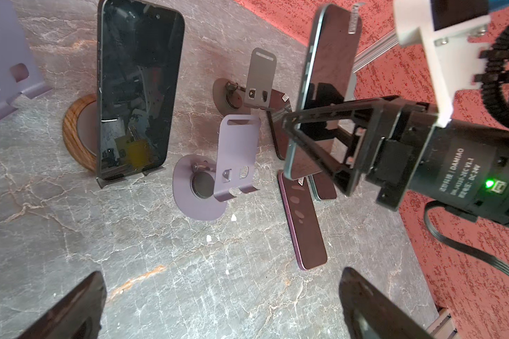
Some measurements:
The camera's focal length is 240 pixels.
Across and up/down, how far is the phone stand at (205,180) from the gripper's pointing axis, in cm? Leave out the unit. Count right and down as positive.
-1.9, 8.7
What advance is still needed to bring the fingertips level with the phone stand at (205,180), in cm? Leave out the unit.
19.8
